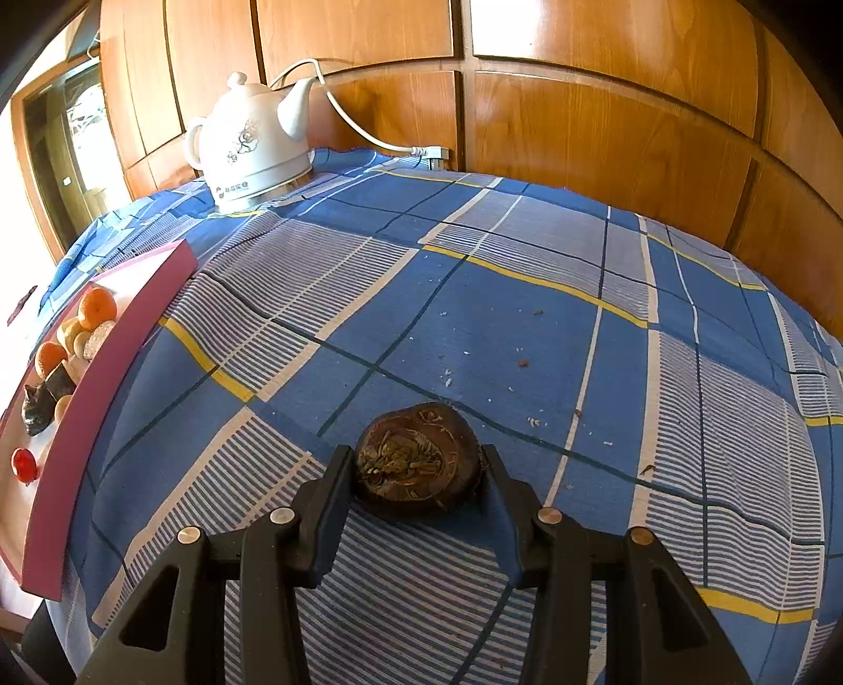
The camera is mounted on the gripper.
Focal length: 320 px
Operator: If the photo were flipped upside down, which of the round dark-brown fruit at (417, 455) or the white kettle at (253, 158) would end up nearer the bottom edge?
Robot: the white kettle
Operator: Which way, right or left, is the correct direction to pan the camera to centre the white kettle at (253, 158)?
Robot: left
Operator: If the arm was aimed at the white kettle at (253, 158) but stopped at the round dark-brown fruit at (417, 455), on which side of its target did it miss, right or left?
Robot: right
